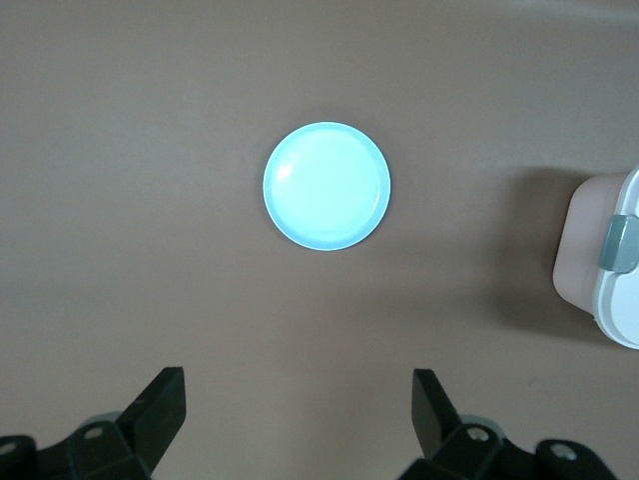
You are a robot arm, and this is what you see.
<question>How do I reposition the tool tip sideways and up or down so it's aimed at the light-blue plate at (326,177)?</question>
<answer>1.6 cm right, then 12.5 cm up</answer>
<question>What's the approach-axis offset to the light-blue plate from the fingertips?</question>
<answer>approx. 42.4 cm</answer>
